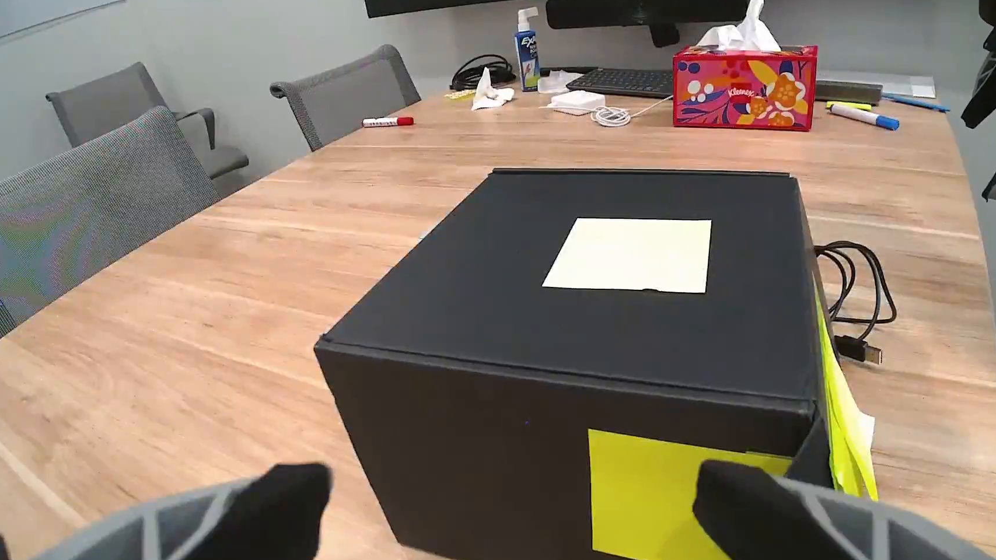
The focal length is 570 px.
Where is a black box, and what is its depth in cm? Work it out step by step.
Location: (498, 398)
Endpoints: (332, 394), (824, 399)
Size in pixels = sqrt((824 - 332)^2 + (399 - 394)^2) = 492 px
True size: about 20.8 cm
Distance = focal length * true size / size in pixels = 570 * 20.8 / 492 = 24.1 cm
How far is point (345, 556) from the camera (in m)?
0.34
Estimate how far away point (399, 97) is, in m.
1.46
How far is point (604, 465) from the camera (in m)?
0.23
